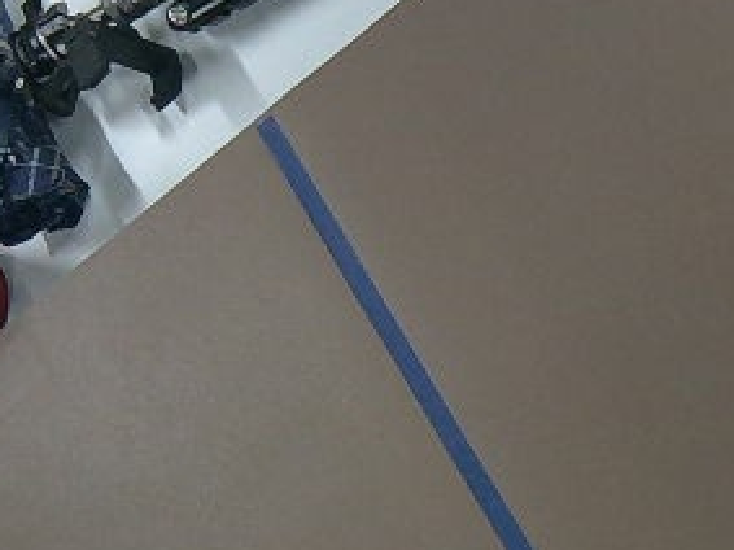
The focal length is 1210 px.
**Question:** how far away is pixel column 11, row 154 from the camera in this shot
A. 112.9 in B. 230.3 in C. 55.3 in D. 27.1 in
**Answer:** D

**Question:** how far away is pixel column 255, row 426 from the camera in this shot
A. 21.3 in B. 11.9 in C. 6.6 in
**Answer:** A

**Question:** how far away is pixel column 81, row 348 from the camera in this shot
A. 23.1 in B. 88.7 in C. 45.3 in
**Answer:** A

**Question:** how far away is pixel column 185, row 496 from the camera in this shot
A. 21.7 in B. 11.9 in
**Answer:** A

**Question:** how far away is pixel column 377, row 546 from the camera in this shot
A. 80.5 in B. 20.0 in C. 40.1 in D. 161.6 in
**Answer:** B

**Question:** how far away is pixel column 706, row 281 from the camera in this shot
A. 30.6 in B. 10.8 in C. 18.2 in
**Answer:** C

